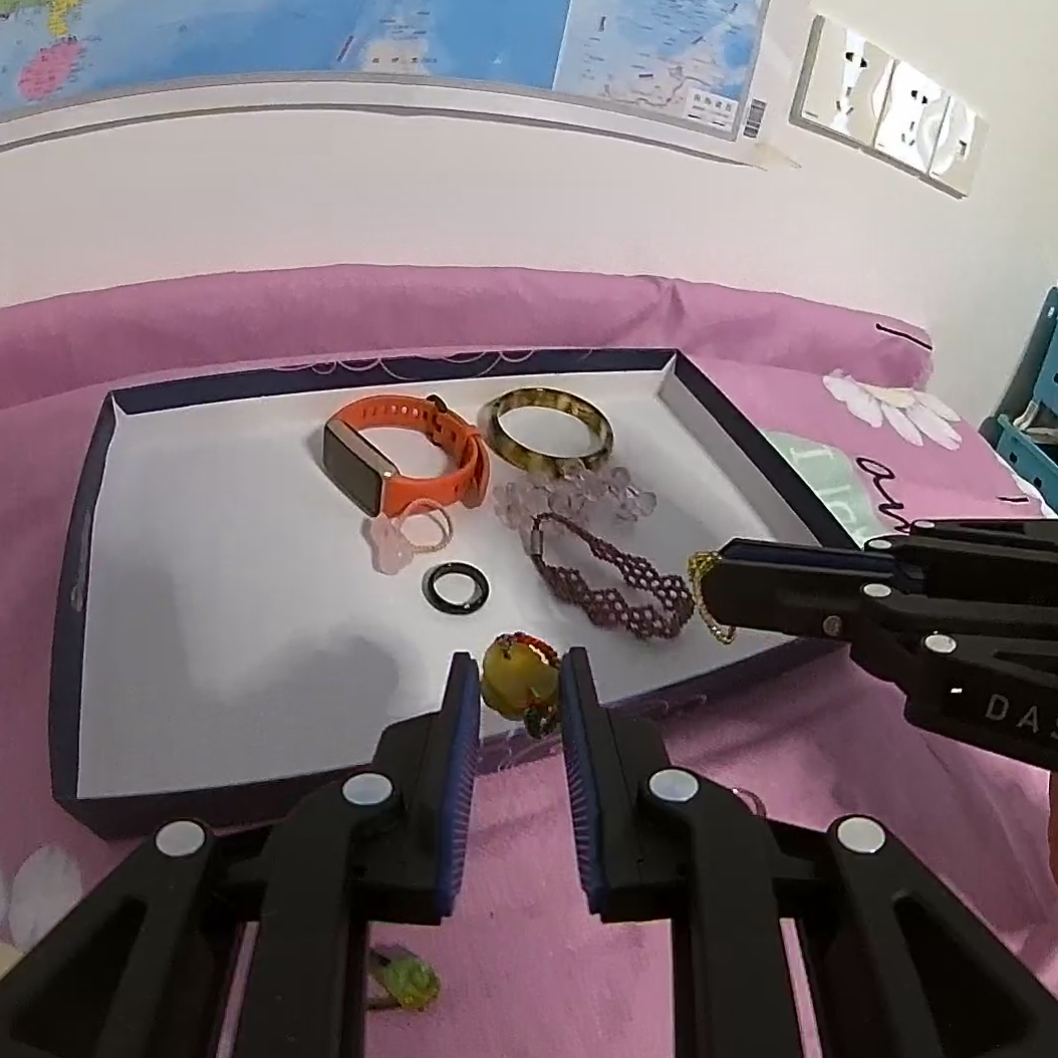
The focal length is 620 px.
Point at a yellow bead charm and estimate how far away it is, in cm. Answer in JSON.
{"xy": [522, 677], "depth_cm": 12.0}
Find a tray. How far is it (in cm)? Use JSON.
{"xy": [103, 569], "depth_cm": 19.3}
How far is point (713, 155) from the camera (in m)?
0.342
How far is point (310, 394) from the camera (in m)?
0.267
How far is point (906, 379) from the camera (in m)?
0.518
